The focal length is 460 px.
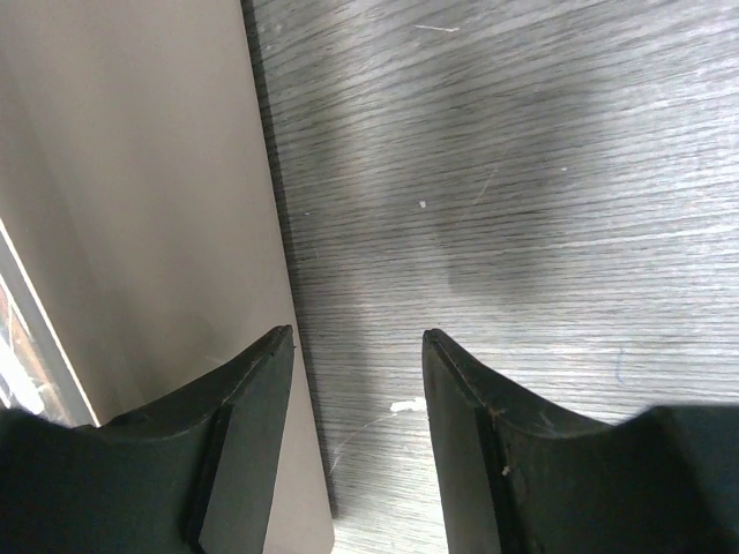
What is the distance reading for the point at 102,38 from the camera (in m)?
0.10

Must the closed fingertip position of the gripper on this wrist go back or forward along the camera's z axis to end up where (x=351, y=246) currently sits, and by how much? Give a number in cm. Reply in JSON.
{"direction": "forward", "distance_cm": 2.7}

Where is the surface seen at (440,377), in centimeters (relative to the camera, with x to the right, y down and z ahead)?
(1.9, 2.4, 11.4)

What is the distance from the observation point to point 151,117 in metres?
0.11

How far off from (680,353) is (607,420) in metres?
0.04

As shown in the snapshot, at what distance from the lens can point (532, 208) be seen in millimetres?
141

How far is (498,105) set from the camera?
0.13 meters

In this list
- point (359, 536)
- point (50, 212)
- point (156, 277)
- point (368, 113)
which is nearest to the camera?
point (50, 212)

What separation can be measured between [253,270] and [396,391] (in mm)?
87

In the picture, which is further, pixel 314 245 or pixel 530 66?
pixel 314 245

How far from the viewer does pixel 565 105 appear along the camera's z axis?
12.4 centimetres

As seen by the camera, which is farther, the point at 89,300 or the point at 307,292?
the point at 307,292

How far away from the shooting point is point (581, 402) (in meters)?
0.17

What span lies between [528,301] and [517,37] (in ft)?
0.27

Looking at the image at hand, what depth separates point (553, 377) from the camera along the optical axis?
6.50 inches

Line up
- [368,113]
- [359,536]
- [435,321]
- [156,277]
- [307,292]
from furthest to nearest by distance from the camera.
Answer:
[359,536]
[307,292]
[435,321]
[368,113]
[156,277]

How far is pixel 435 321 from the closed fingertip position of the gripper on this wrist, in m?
0.04

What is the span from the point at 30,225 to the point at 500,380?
102 millimetres

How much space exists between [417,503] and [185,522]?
0.19 metres

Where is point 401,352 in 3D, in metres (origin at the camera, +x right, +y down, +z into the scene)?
(0.016, 0.029, 0.190)

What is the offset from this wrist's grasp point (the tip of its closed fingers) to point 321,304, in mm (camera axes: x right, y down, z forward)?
(-16, -8, 48)

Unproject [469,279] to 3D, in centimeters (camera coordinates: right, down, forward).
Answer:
(3.8, -0.1, 16.1)

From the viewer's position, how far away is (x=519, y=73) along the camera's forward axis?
0.13 meters

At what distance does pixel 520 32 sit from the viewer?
0.12 meters

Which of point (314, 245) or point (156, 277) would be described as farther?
point (314, 245)

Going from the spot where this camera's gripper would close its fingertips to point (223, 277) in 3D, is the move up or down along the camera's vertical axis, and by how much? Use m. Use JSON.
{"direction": "up", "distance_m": 0.019}
